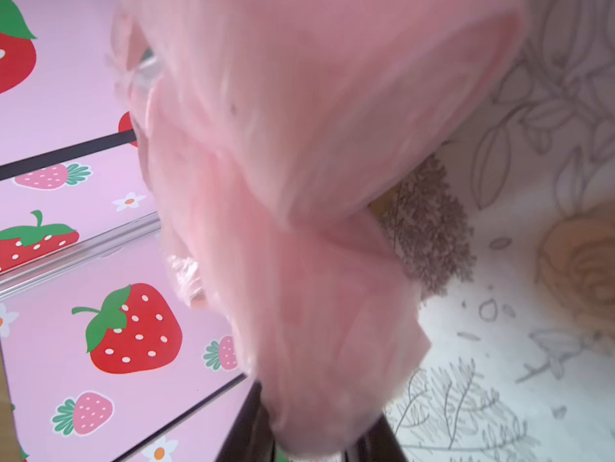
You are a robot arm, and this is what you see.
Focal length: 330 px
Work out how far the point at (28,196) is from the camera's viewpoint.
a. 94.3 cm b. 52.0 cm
b

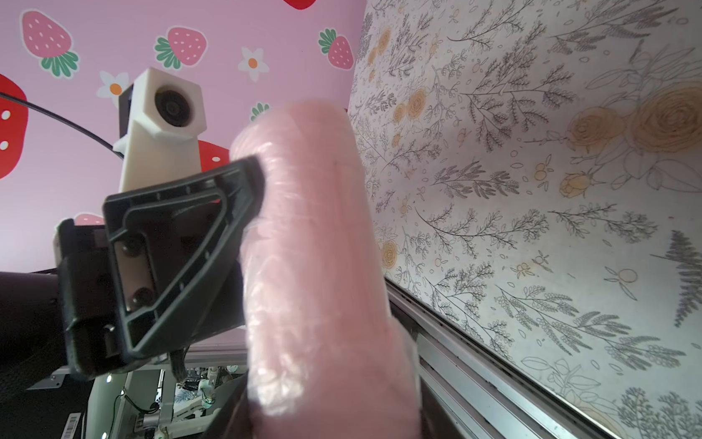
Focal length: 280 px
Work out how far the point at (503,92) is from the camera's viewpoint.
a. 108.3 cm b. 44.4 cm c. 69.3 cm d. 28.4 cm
d

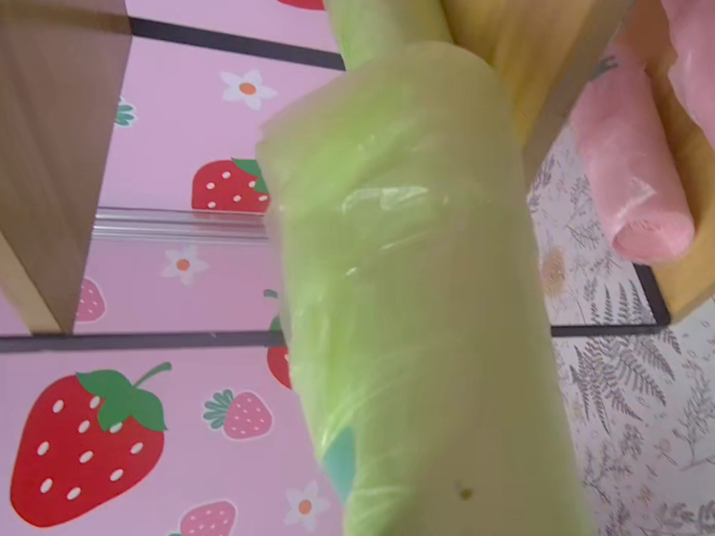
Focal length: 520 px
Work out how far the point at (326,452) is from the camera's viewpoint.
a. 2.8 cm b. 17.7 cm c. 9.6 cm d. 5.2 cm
c

